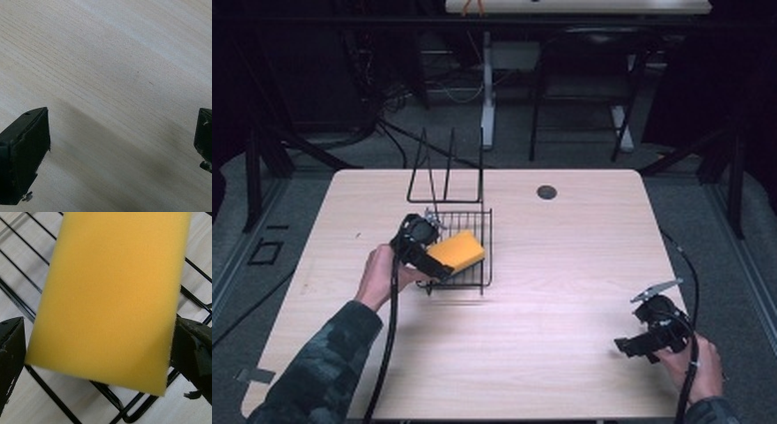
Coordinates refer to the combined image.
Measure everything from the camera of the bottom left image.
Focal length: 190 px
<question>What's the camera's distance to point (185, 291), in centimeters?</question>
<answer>17.2 cm</answer>
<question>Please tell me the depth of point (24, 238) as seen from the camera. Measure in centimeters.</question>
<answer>17.2 cm</answer>
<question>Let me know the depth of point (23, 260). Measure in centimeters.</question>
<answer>16.8 cm</answer>
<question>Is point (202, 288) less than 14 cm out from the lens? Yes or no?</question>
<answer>no</answer>
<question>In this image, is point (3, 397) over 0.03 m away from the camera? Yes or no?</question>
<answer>yes</answer>
